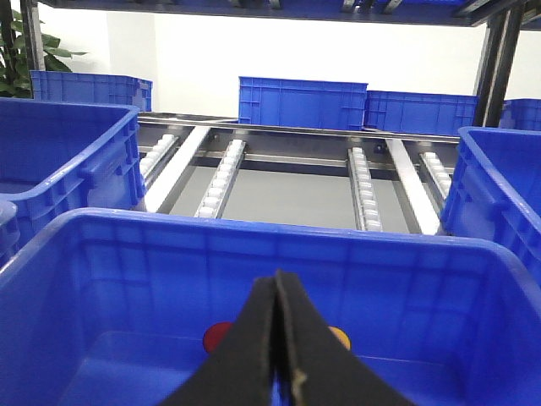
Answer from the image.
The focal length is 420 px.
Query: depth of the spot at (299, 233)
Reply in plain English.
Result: The camera sees the spot at (299, 233) at a depth of 39.5 cm.
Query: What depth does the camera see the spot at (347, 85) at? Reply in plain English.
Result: The scene depth at the spot at (347, 85) is 138.9 cm.
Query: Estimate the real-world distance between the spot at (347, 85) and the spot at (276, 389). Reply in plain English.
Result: Between the spot at (347, 85) and the spot at (276, 389), the distance is 137.5 cm.
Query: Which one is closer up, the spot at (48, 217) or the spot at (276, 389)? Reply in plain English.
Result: Of the spot at (48, 217) and the spot at (276, 389), the shallower in depth is the spot at (276, 389).
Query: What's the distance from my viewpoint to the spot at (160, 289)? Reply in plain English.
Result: The distance between the camera and the spot at (160, 289) comes out to 44.8 cm.
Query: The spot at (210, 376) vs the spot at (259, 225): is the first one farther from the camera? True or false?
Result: false
